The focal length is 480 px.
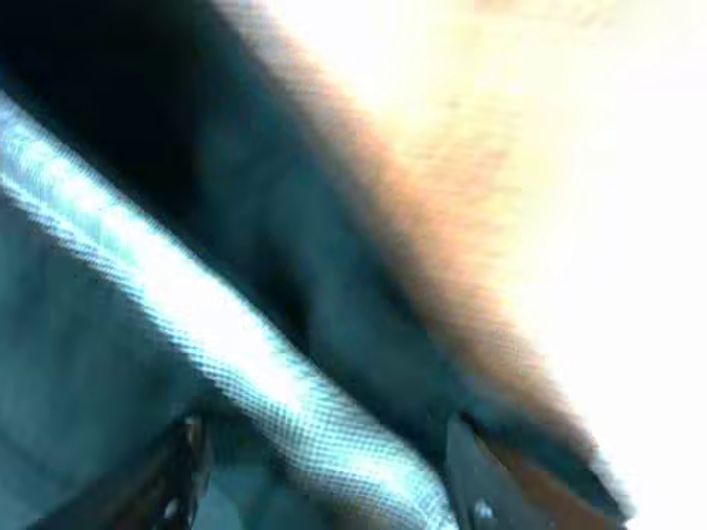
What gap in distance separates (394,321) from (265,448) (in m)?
0.040

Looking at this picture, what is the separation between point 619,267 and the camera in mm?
100

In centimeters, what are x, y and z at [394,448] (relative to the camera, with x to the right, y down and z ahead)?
(0.8, 3.9, 10.2)

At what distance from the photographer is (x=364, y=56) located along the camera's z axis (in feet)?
0.318

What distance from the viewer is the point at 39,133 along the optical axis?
9.9 cm

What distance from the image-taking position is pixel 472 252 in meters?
0.104

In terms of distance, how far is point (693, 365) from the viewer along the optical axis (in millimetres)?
103

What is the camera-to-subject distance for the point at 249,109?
98mm

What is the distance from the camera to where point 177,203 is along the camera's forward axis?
0.102 m

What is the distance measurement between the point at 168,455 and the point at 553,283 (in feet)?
0.268

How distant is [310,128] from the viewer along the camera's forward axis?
0.330 ft

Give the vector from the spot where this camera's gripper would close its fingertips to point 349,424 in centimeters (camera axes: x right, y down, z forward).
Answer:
(0.4, -0.1, 0.7)

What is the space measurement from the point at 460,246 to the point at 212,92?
0.202 ft

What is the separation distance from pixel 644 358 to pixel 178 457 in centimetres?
9.6

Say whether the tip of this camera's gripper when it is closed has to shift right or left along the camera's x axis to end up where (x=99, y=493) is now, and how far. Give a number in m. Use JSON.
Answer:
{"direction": "left", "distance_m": 0.027}

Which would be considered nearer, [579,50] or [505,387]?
[579,50]

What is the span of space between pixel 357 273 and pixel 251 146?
3.5cm

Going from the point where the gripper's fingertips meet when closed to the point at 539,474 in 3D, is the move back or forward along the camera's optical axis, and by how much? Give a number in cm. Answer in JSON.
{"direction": "back", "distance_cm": 2.6}

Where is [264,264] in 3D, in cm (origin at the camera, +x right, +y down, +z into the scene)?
(-1.9, 0.0, 10.2)

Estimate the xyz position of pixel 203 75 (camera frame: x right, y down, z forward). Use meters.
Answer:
(-0.031, -0.039, 0.096)

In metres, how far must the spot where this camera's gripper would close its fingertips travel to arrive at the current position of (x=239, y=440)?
0.024

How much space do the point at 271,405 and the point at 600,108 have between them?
0.089 metres

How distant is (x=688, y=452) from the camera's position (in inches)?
4.29
